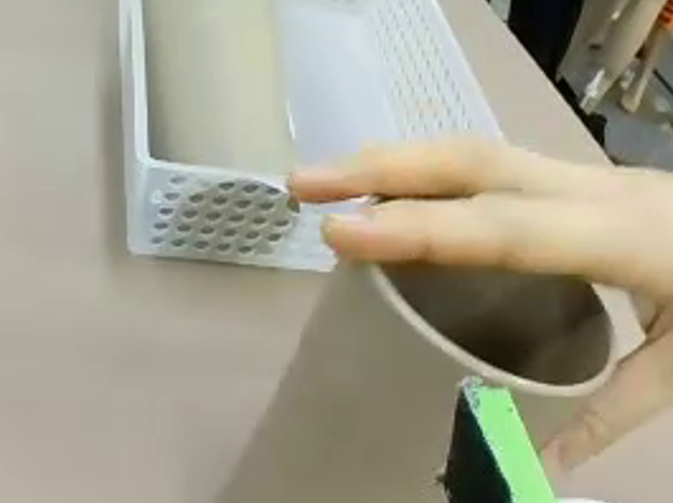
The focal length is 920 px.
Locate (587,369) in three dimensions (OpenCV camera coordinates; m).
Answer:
(0.071, 0.034, 0.255)

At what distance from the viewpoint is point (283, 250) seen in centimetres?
47.9

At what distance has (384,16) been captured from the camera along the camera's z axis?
0.668m

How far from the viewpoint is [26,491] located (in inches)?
13.37

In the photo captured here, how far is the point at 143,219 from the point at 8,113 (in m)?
0.143

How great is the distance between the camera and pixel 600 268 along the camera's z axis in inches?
9.24

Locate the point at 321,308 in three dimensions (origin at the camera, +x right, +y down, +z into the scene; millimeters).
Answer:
(-4, 16, 260)

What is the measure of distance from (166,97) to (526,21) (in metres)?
1.827

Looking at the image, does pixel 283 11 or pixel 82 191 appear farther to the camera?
pixel 283 11

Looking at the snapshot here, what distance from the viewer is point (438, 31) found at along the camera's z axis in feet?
1.908

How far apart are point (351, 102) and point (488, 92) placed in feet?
0.467

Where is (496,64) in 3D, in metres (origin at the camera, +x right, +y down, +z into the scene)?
(0.141, -0.158, 0.784)

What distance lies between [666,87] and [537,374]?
3.157 meters

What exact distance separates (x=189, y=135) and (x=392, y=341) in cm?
24.1

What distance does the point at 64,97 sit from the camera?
1.785 feet

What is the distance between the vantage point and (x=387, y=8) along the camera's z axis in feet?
2.168

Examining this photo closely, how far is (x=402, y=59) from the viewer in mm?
643

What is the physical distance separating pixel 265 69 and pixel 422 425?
0.926 feet

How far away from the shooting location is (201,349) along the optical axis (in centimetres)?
43.0
